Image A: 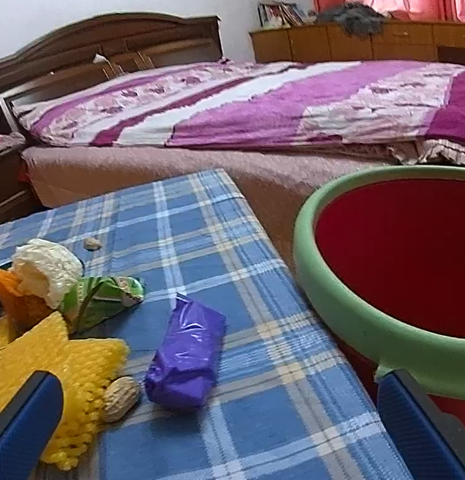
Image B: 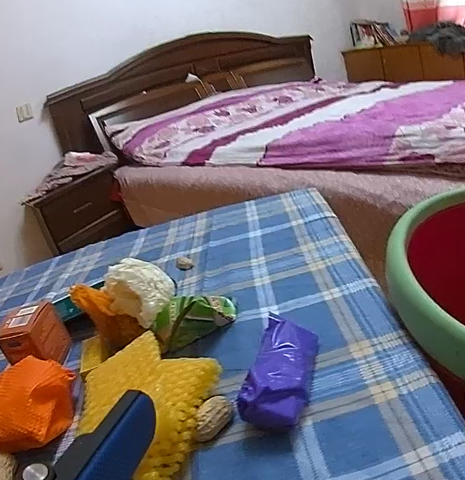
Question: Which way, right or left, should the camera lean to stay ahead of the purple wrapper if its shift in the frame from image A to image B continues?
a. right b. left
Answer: a

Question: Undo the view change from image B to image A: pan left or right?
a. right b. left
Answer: b

